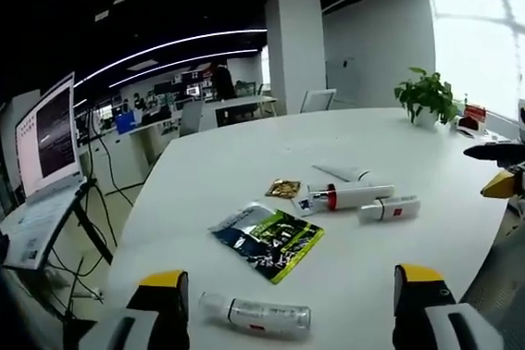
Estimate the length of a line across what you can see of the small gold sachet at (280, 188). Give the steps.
Physical size ≈ 6.8 cm
Edge pixels: (269, 187), (299, 190)
Apparent size = √((299 − 269)² + (190 − 187)²) = 30 px
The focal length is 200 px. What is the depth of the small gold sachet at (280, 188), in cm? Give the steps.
Distance from the camera = focal length × physical size ÷ apparent size = 200 × 6.8 ÷ 30 = 45.3 cm
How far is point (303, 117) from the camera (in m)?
1.100
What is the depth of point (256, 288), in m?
0.219
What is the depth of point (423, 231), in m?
0.270
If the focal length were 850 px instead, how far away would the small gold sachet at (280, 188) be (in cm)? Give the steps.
Distance from the camera = focal length × physical size ÷ apparent size = 850 × 6.8 ÷ 30 = 192.7 cm
